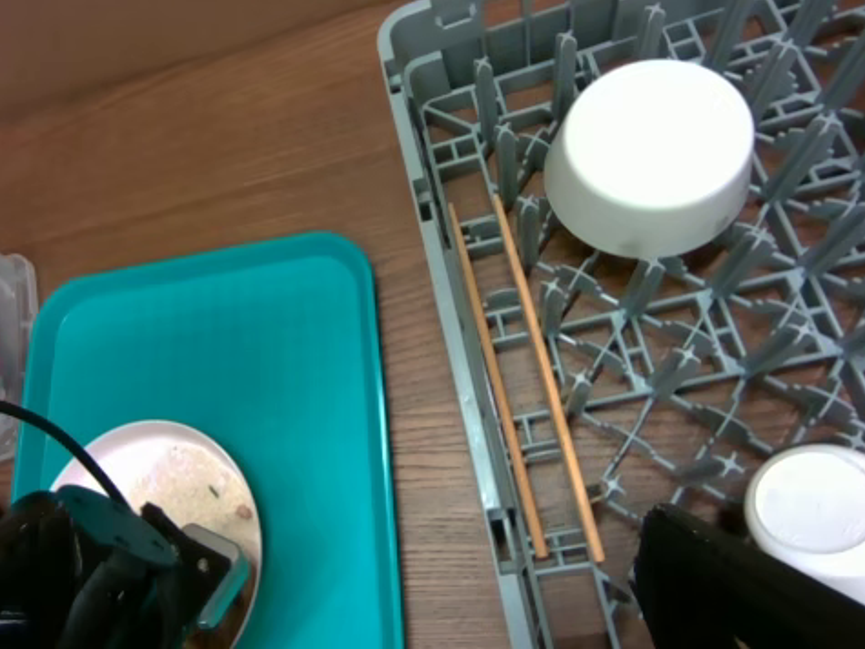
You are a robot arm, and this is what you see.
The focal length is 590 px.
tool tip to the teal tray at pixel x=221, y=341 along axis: 34.8 centimeters
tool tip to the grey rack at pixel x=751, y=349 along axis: 24.5 centimeters
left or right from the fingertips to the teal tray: Left
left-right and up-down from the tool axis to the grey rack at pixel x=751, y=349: Right 23.8 centimeters / down 9.3 centimeters
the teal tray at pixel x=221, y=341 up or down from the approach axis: Down
